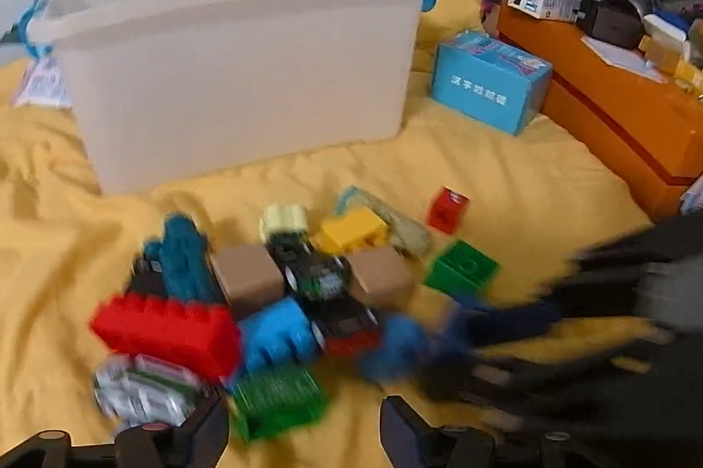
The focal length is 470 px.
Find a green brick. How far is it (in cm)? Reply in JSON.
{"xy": [278, 401], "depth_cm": 19.1}
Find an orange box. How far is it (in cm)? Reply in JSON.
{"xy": [636, 118], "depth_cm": 31.0}
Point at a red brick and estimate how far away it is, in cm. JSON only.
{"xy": [168, 335], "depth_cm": 18.8}
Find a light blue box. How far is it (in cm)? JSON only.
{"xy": [488, 81], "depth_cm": 37.5}
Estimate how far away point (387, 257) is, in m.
0.24
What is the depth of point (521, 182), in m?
0.33
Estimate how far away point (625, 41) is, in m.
0.37
